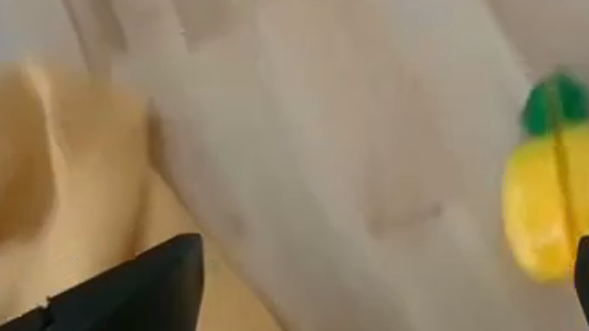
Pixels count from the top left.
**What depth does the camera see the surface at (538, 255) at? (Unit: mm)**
197 mm.

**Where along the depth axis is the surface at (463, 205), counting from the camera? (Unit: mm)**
261 mm.

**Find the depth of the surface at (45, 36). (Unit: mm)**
362 mm.

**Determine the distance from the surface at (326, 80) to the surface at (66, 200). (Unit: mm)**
141 mm.

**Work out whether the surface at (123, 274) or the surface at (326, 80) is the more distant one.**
The surface at (326, 80).

